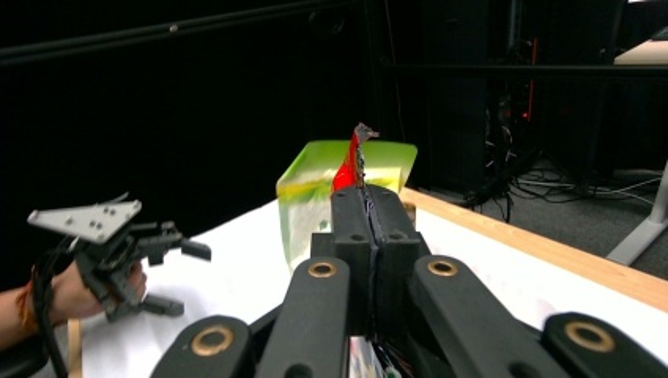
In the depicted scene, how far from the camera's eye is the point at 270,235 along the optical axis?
0.585 metres

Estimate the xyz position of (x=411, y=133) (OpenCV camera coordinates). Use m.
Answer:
(0.388, -0.275, 1.688)

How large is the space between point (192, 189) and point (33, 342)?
81.9cm

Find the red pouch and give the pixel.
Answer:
[348, 166]

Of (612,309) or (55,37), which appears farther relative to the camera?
(55,37)

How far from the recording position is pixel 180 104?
1125 millimetres

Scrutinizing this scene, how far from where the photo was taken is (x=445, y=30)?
1480mm

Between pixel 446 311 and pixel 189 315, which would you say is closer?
pixel 446 311

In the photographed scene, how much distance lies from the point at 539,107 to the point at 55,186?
2.129 m

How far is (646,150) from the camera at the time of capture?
1613 millimetres

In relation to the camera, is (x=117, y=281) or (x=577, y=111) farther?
(x=577, y=111)

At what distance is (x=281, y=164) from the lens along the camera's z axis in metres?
1.423

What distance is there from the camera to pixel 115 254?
38.5 cm

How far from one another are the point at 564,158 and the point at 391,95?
0.911 metres

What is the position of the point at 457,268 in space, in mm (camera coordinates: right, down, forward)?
(26, 16, 70)

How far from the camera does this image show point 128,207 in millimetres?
386

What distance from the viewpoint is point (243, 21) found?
1.142m

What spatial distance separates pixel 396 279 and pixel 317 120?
1445 millimetres
